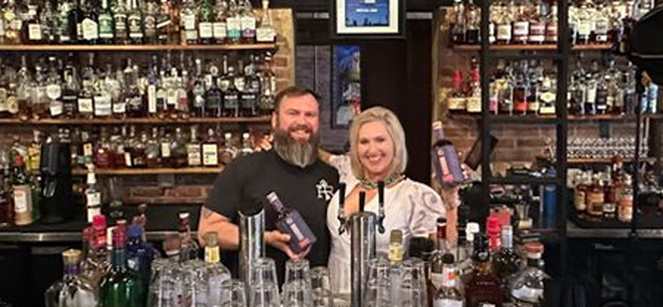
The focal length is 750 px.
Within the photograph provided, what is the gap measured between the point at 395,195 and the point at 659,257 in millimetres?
1907

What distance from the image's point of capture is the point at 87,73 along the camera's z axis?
430 cm

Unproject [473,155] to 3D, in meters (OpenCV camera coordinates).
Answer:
(0.79, 0.01, 4.17)

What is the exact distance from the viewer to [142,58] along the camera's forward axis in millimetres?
4419

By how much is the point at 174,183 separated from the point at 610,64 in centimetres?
266

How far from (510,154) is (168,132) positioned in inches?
79.7

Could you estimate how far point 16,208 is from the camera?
4000mm

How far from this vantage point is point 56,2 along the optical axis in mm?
4270

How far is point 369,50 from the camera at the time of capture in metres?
4.67

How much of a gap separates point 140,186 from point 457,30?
6.77 feet

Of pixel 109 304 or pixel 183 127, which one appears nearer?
pixel 109 304

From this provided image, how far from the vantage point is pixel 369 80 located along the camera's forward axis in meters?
4.72

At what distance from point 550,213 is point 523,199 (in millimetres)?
163

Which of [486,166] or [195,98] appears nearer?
[486,166]

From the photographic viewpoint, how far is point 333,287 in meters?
2.20

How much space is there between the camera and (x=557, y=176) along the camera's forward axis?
12.1 feet

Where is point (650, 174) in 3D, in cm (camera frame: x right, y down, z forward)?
(183, 12, 424)

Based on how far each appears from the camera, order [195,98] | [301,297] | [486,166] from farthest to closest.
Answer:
1. [195,98]
2. [486,166]
3. [301,297]

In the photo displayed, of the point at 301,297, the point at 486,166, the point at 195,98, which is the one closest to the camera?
the point at 301,297

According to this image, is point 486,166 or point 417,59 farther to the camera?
point 417,59

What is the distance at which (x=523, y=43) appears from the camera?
411 cm

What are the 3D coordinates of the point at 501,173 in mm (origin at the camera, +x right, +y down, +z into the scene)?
(984, 115, 4322)

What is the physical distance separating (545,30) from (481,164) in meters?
0.91
